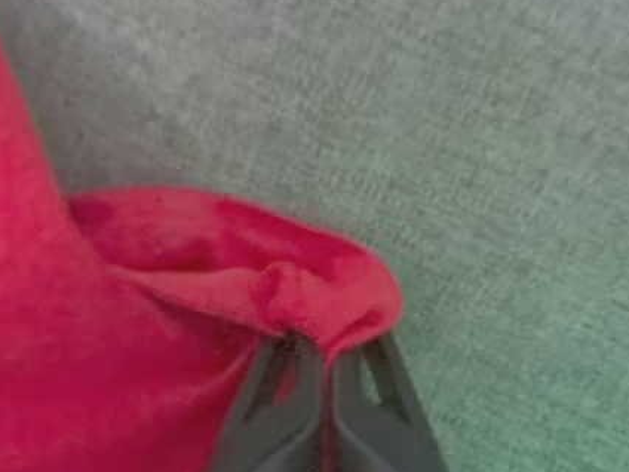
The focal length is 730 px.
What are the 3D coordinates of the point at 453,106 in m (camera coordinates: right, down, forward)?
(0.018, -0.017, 0.097)

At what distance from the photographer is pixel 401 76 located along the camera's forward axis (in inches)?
3.85

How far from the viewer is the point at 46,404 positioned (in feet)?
0.33

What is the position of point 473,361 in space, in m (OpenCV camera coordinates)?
(0.022, 0.017, 0.100)

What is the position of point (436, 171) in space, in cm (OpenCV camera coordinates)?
(1.6, -0.9, 9.8)

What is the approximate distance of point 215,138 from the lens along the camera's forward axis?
101mm

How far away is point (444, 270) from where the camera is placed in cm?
9.9

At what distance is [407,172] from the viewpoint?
98 millimetres

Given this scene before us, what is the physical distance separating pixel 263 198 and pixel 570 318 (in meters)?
0.04

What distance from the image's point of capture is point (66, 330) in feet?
0.32

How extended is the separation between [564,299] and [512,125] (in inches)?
0.96

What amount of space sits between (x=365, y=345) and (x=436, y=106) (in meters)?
0.03

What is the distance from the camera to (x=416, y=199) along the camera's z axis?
99 millimetres

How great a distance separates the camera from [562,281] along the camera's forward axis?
3.85 inches

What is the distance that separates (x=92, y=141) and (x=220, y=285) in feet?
0.09

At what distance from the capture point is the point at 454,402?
0.330 ft

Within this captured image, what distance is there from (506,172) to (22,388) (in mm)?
71
